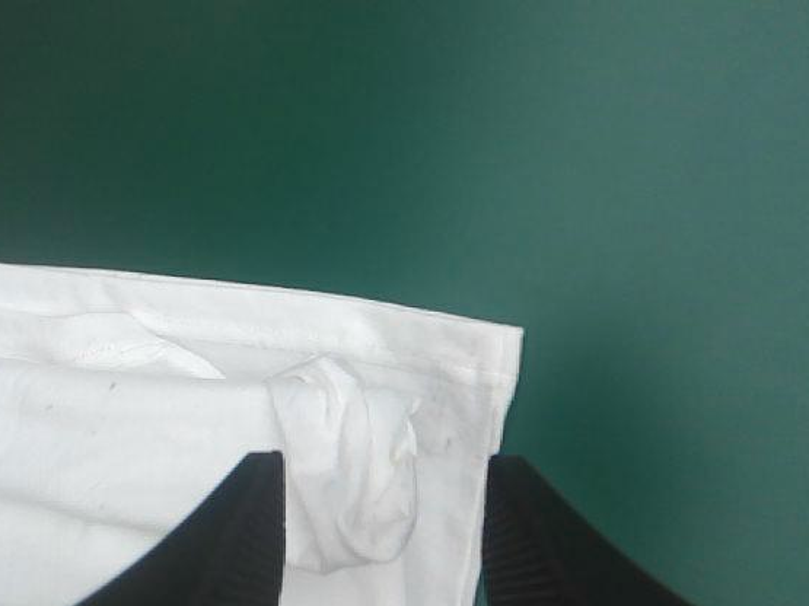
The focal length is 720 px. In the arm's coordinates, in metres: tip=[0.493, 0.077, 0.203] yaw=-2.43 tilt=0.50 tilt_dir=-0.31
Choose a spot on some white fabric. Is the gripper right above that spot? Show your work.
White fabric: pixel (88, 401)
Going straight down, the gripper lands at: (476, 435)
Error right in the image ≈ -0.128 m
Error up in the image ≈ 0.008 m
Image right, in the arm's axes = (cos(yaw), sin(yaw)) = (cos(-2.43), sin(-2.43)) = (-0.757, -0.653)
Image up, in the arm's axes = (-sin(yaw), cos(yaw)) = (0.653, -0.757)
Move = error right * image right + error up * image up = -0.128 * (-0.757, -0.653) + 0.008 * (0.653, -0.757) = (0.102, 0.078) m
Target = tip + move = (0.493, 0.077) + (0.102, 0.078) = (0.595, 0.155) m
Distance to move = sqrt(0.102^2 + 0.078^2) = 0.128 m
Lined up (within 0.02 m)? 0.128 >= 0.02, so no
